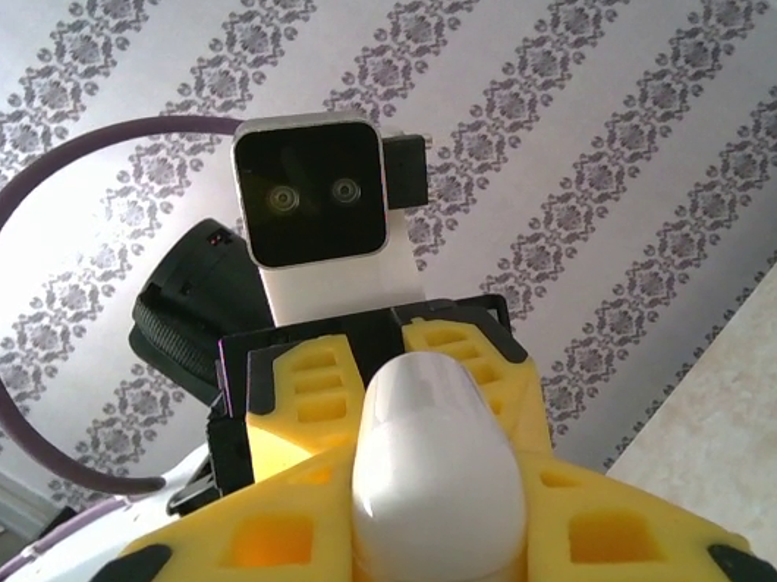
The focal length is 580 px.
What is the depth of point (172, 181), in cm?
64.9
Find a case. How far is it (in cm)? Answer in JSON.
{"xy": [434, 471], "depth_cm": 6.5}
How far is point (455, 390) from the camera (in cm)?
7.9
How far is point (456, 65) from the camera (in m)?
0.653
